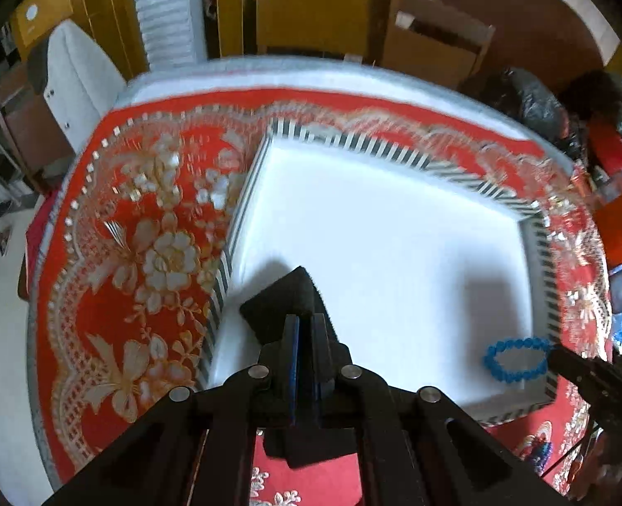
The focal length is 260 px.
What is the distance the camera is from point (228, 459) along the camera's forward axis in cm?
4.1

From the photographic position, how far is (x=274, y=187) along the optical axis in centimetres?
20.9

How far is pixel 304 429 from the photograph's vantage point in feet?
0.323

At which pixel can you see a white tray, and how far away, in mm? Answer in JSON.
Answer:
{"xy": [388, 235], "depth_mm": 207}

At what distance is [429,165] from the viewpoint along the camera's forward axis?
0.722 ft

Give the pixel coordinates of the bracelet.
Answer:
(517, 360)

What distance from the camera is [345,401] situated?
6.9 centimetres

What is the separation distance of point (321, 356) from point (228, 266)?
10.4 cm

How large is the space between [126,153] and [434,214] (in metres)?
0.331

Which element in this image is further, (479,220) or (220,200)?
(479,220)

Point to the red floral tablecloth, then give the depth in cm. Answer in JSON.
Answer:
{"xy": [149, 227], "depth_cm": 18.5}

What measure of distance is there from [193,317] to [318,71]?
354 mm

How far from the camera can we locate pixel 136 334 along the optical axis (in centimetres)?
15.3

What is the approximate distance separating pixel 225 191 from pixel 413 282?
6.93 inches

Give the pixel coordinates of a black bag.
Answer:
(533, 99)

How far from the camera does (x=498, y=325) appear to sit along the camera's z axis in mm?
192

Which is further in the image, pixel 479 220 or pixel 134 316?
pixel 479 220

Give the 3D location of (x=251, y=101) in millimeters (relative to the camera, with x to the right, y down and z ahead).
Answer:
(-70, -180, 258)

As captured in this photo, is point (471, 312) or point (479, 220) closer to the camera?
point (471, 312)

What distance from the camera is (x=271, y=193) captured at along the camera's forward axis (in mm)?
207

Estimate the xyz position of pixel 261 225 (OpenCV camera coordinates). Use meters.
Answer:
(-0.038, -0.022, 0.196)
